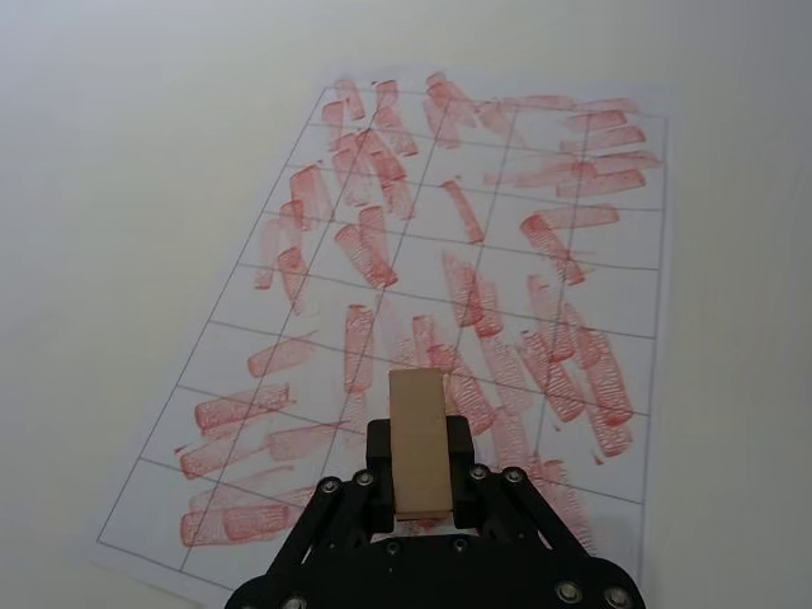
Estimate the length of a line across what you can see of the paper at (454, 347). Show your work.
Physical size ≈ 20.0 cm
Endpoints: (195, 328), (655, 362)
Size in the image = √((655 − 195)² + (362 − 328)²) = 461 px
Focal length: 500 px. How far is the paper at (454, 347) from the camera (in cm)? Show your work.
Depth = focal length × physical size / size in the image = 500 × 20.0 / 461 = 21.7 cm
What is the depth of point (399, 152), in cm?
26.7
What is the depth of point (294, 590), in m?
0.110
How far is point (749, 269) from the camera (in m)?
0.212
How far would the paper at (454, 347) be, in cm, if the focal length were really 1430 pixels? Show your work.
Depth = focal length × physical size / size in the image = 1430 × 20.0 / 461 = 62.0 cm
